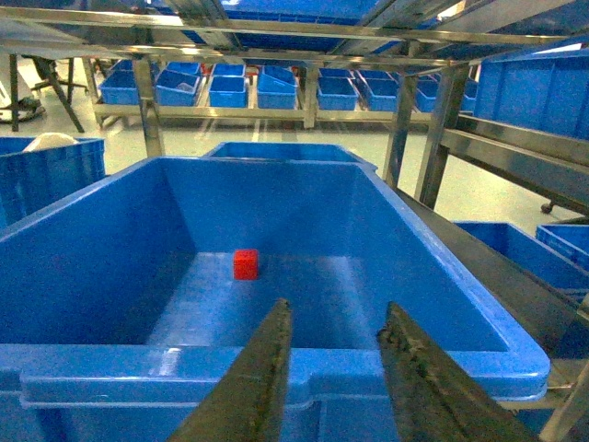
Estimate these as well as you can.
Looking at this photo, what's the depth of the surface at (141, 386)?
roughly 15.1cm
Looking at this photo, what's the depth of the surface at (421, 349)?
roughly 7.8cm
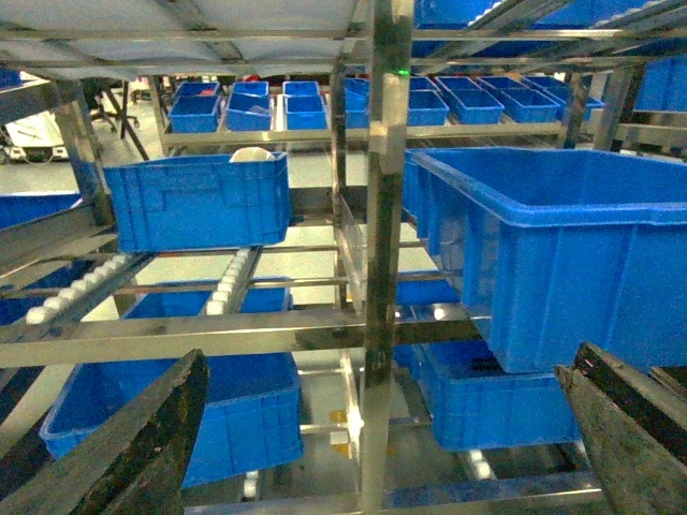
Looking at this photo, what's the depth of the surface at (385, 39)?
roughly 39.3cm
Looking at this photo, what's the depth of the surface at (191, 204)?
roughly 78.9cm
